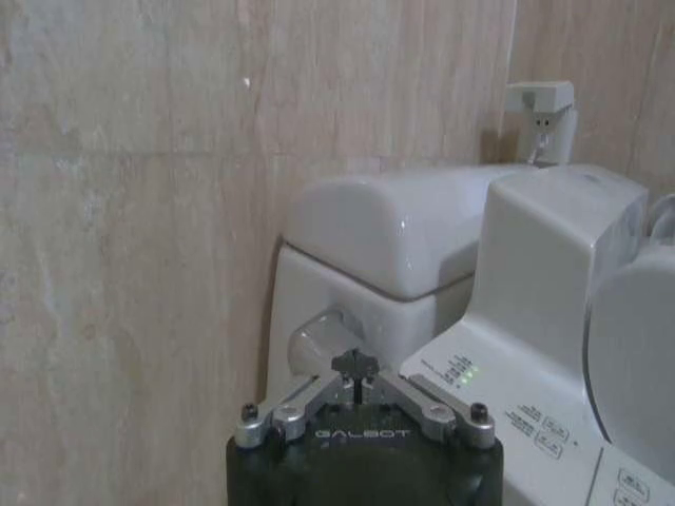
Is the rounded silver flush knob less than 11 centimeters away from where the picture was taken? Answer yes or no.
Answer: No
Distance of the point at (515, 432) from the lens, in cm?
Answer: Roughly 16.6 centimeters
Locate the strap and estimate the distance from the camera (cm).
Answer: No strap in view, so I can't say.
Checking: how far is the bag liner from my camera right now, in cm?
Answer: I can't tell, because I don't see any bag liner.
